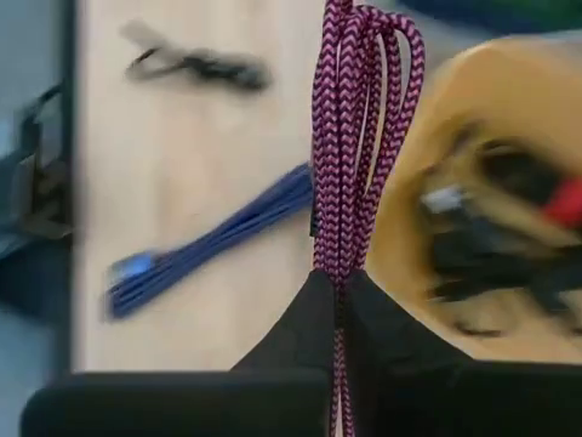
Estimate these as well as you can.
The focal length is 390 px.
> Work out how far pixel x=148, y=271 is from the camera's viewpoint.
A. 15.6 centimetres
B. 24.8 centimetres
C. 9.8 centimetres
B.
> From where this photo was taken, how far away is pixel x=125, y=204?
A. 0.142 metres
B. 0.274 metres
B.
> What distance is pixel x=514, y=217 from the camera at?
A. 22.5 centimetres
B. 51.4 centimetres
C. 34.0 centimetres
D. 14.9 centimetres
A.
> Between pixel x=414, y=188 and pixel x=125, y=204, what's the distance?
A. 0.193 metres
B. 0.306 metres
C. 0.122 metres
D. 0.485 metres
A.
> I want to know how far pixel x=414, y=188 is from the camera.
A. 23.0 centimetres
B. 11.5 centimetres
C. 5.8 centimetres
A.
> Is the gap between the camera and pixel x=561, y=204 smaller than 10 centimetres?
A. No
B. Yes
A.
